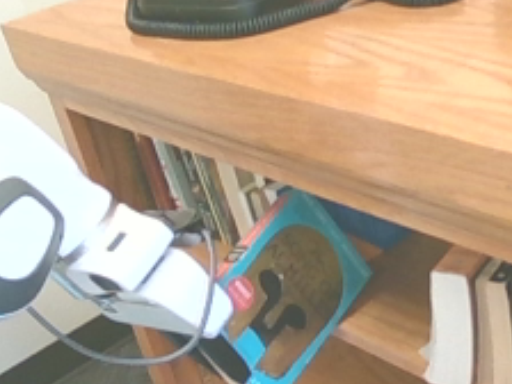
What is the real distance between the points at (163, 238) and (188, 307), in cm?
6.0
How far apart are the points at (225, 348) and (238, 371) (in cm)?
3.2
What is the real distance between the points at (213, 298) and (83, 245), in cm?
11.5
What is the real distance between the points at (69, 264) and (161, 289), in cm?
8.3
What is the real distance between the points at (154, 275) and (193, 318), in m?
0.048
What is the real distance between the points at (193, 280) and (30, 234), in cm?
13.4
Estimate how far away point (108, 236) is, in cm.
75.1
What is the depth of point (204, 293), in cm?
75.1
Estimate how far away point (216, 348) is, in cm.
84.7
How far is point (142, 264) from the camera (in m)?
0.726
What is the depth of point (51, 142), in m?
0.731
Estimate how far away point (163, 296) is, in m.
0.732
